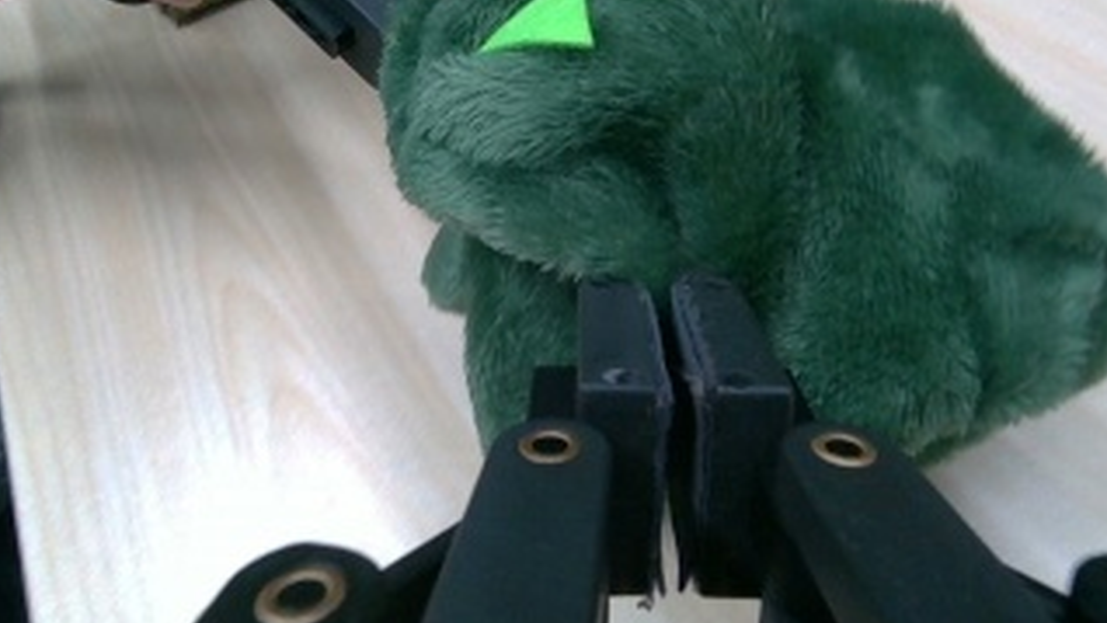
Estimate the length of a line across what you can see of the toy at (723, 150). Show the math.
Actual size: about 11.5 cm
Edges: (389, 140), (1099, 163)
Apparent size = sqrt((1099 - 389)^2 + (163 - 140)^2) = 710 px
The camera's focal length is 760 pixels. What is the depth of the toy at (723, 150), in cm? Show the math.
Distance = focal length * actual size / apparent size = 760 * 11.5 / 710 = 12.3 cm
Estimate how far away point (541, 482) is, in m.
0.064
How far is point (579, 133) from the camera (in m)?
0.098
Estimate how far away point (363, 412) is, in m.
0.191
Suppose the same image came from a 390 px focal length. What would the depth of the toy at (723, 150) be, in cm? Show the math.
Distance = focal length * actual size / apparent size = 390 * 11.5 / 710 = 6.3 cm
